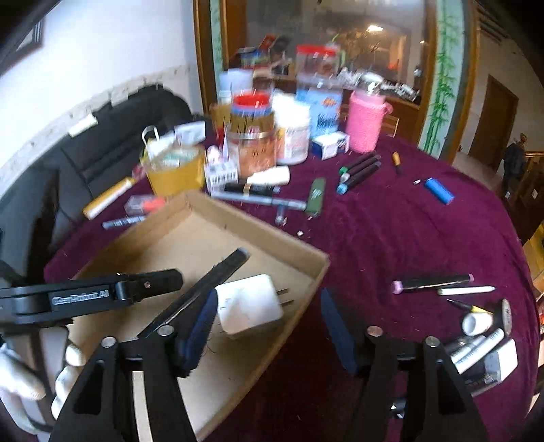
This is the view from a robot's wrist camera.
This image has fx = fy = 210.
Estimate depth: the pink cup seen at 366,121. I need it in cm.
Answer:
36.1cm
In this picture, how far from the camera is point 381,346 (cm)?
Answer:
6.3cm
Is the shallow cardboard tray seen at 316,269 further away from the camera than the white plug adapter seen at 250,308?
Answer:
yes
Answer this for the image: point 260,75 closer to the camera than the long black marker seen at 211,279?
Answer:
no
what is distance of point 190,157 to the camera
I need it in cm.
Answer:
31.2cm
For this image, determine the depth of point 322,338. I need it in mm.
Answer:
170mm
